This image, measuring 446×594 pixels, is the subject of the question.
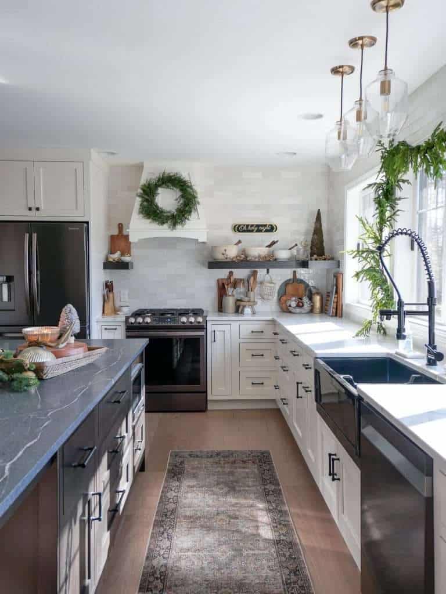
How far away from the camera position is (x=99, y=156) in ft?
16.0

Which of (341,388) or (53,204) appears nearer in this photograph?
(341,388)

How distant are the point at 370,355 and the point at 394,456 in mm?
1372

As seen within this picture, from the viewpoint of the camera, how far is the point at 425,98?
303 cm

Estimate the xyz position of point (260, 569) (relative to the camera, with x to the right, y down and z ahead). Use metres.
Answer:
(0.18, 1.29, 2.32)

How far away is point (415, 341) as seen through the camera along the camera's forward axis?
10.4ft

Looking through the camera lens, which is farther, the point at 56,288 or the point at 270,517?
the point at 56,288

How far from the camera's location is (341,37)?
7.98 ft

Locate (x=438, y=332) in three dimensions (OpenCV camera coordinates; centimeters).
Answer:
(125, 21, 285)

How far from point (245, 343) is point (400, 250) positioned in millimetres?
1910

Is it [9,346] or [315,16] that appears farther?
[9,346]

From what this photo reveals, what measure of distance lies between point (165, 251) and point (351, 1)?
361cm

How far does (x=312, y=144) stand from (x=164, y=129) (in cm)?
138

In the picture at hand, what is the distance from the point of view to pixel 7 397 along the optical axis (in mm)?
1912

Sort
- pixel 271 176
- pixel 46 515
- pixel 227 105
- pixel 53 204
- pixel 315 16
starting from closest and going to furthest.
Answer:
pixel 46 515
pixel 315 16
pixel 227 105
pixel 53 204
pixel 271 176

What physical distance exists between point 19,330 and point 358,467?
3.54 m

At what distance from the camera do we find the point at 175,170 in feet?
16.9

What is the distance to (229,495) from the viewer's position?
3088mm

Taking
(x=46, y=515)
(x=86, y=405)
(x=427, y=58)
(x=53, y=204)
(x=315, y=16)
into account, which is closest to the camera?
(x=46, y=515)

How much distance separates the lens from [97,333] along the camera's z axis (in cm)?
485

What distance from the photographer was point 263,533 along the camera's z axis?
2.64 m

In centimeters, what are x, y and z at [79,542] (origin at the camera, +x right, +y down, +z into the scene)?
(-50, 87, 173)

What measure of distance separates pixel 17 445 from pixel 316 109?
3.06 meters
